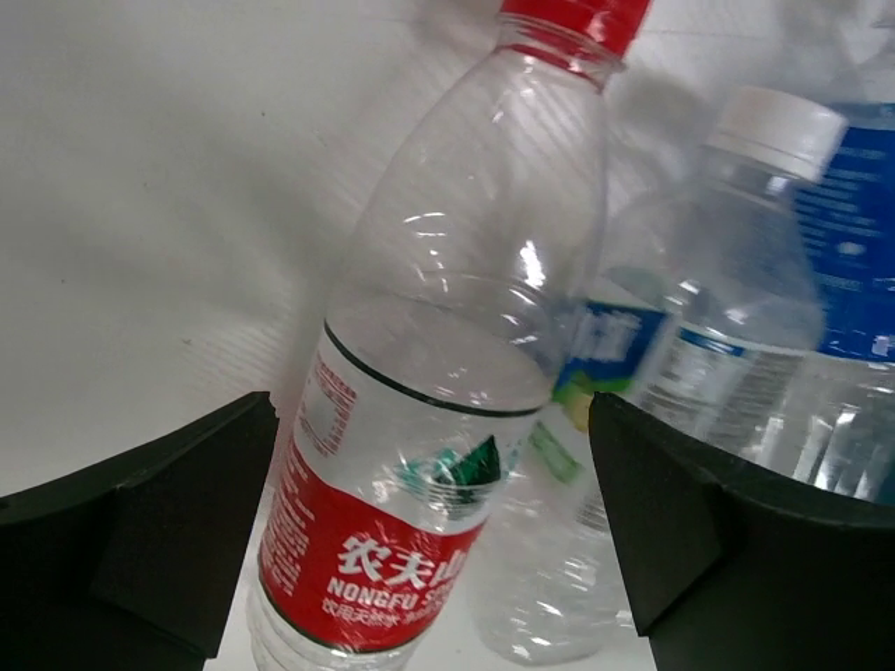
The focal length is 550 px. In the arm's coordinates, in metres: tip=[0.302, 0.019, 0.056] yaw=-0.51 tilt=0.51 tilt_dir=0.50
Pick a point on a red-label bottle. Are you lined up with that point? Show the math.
Red-label bottle: at (420, 475)
Going straight down, the gripper lands at: (430, 402)
Offset right in the image: about -0.007 m
Offset up in the image: about -0.011 m
Image right, in the arm's axes = (cos(yaw), sin(yaw)) = (cos(-0.51), sin(-0.51)) = (0.873, -0.488)
Image up, in the arm's axes = (-sin(yaw), cos(yaw)) = (0.488, 0.873)
Move = offset right * image right + offset up * image up = -0.007 * (0.873, -0.488) + (-0.011) * (0.488, 0.873) = (-0.011, -0.006) m
Goal = tip + move = (0.302, 0.019) + (-0.011, -0.006) = (0.291, 0.013) m
Distance to move = sqrt((-0.011)^2 + (-0.006)^2) = 0.013 m
Lined up (within 0.02 m)? 0.013 < 0.02, so yes
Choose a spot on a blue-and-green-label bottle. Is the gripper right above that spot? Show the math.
Blue-and-green-label bottle: at (604, 350)
Going straight down, the gripper lands at: (430, 402)
Offset right in the image: about 0.048 m
Offset up in the image: about 0.013 m
Image right, in the arm's axes = (cos(yaw), sin(yaw)) = (cos(-0.51), sin(-0.51)) = (0.873, -0.488)
Image up, in the arm's axes = (-sin(yaw), cos(yaw)) = (0.488, 0.873)
Move = offset right * image right + offset up * image up = 0.048 * (0.873, -0.488) + 0.013 * (0.488, 0.873) = (0.048, -0.012) m
Goal = tip + move = (0.302, 0.019) + (0.048, -0.012) = (0.350, 0.007) m
Distance to move = sqrt(0.048^2 + (-0.012)^2) = 0.049 m
Lined up (within 0.02 m)? 0.049 >= 0.02, so no
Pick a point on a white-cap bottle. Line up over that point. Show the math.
White-cap bottle: at (741, 322)
Going straight down, the gripper lands at: (430, 402)
Offset right in the image: about 0.080 m
Offset up in the image: about 0.022 m
Image right, in the arm's axes = (cos(yaw), sin(yaw)) = (cos(-0.51), sin(-0.51)) = (0.873, -0.488)
Image up, in the arm's axes = (-sin(yaw), cos(yaw)) = (0.488, 0.873)
Move = offset right * image right + offset up * image up = 0.080 * (0.873, -0.488) + 0.022 * (0.488, 0.873) = (0.081, -0.020) m
Goal = tip + move = (0.302, 0.019) + (0.081, -0.020) = (0.383, -0.001) m
Distance to move = sqrt(0.081^2 + (-0.020)^2) = 0.083 m
Lined up already (within 0.02 m)? 0.083 >= 0.02, so no
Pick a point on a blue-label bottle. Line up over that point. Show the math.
Blue-label bottle: at (856, 238)
Going straight down, the gripper lands at: (430, 402)
Offset right in the image: about 0.121 m
Offset up in the image: about 0.040 m
Image right, in the arm's axes = (cos(yaw), sin(yaw)) = (cos(-0.51), sin(-0.51)) = (0.873, -0.488)
Image up, in the arm's axes = (-sin(yaw), cos(yaw)) = (0.488, 0.873)
Move = offset right * image right + offset up * image up = 0.121 * (0.873, -0.488) + 0.040 * (0.488, 0.873) = (0.125, -0.024) m
Goal = tip + move = (0.302, 0.019) + (0.125, -0.024) = (0.427, -0.005) m
Distance to move = sqrt(0.125^2 + (-0.024)^2) = 0.127 m
Lined up already (within 0.02 m)? 0.127 >= 0.02, so no
